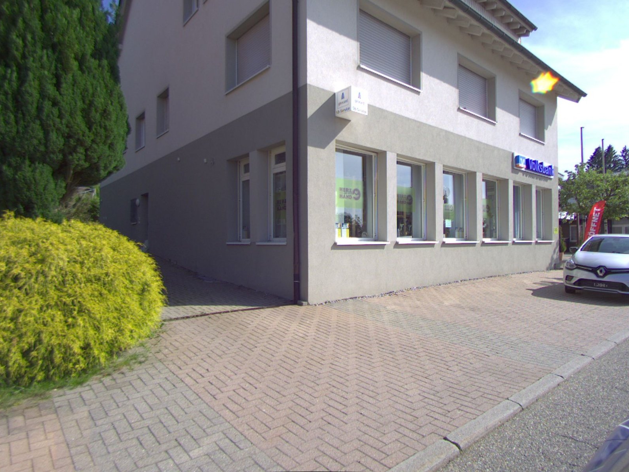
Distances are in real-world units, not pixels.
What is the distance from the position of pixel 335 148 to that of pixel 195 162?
462 centimetres

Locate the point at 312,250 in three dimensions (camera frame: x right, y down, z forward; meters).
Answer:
(-0.03, 0.26, 7.20)

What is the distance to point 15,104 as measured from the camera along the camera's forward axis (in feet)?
16.1

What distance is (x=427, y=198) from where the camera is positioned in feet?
32.9

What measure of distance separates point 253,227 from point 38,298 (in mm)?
5296

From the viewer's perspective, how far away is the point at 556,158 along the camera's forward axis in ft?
49.6

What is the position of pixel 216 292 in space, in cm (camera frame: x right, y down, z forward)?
(-204, 112, 818)

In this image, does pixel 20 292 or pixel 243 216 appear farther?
pixel 243 216

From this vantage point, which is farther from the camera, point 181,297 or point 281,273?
point 281,273

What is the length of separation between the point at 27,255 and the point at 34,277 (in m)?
0.21

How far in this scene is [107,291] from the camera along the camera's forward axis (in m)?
3.93

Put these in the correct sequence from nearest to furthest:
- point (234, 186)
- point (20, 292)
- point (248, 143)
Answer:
point (20, 292) → point (248, 143) → point (234, 186)

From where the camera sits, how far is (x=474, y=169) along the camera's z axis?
11.2 metres

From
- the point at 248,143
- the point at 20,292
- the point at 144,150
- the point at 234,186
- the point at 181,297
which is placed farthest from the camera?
the point at 144,150

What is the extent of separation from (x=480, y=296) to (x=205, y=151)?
7.67m

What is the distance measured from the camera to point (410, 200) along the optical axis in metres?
10.4

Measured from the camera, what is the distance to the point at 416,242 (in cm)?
926

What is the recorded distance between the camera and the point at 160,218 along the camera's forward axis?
43.5 feet

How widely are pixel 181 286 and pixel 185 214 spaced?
3.46m

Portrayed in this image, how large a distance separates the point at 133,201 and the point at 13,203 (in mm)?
11283

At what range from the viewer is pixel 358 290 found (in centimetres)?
796

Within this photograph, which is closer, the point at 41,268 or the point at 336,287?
the point at 41,268

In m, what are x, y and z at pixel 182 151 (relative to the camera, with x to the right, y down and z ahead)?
(-3.97, -2.45, 11.75)
